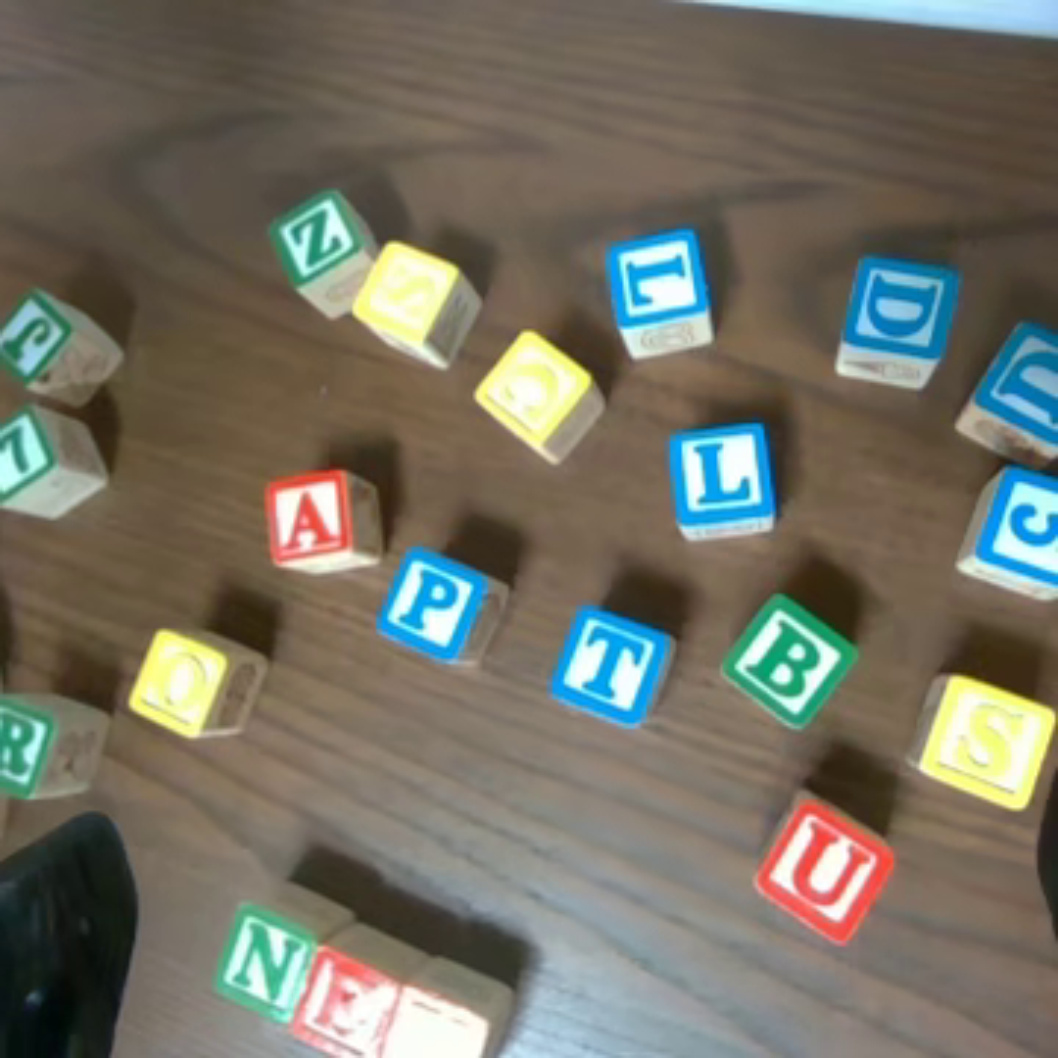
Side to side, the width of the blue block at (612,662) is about 0.032 m.
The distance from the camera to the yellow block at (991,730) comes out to 0.269 m.
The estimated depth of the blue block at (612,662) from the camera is 0.295 m.
